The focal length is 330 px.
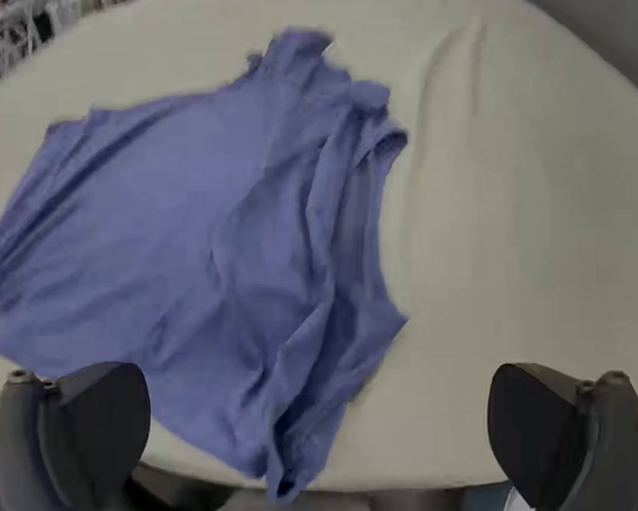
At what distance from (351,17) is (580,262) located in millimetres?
664

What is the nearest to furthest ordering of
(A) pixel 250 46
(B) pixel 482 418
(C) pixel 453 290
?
(B) pixel 482 418 → (C) pixel 453 290 → (A) pixel 250 46

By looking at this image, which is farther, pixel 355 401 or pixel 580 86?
pixel 580 86

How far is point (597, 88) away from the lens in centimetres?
42.1

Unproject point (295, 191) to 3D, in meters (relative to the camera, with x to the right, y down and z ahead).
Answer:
(-0.022, -0.059, 0.301)

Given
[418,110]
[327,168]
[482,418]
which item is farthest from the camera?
[418,110]

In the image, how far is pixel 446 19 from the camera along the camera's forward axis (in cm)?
58.5

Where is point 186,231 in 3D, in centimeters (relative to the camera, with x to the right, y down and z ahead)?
(-12.4, -2.0, 29.2)

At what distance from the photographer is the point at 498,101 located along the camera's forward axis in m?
0.39

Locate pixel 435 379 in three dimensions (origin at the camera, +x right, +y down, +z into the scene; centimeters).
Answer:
(8.2, 9.0, 21.6)

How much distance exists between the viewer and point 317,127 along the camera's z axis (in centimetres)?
34.9

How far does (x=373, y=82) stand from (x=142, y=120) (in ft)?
1.12

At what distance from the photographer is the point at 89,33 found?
83.1 centimetres

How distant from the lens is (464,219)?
0.935 feet

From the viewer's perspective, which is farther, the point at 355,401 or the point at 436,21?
the point at 436,21

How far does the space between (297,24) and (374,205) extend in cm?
54.6

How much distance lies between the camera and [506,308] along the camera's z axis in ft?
0.78

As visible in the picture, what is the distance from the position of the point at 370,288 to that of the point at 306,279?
49 millimetres

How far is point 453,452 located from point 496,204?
0.23 m

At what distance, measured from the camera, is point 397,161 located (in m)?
0.33

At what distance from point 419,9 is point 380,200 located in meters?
0.67

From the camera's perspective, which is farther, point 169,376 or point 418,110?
point 418,110

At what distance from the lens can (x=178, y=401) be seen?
0.21 m
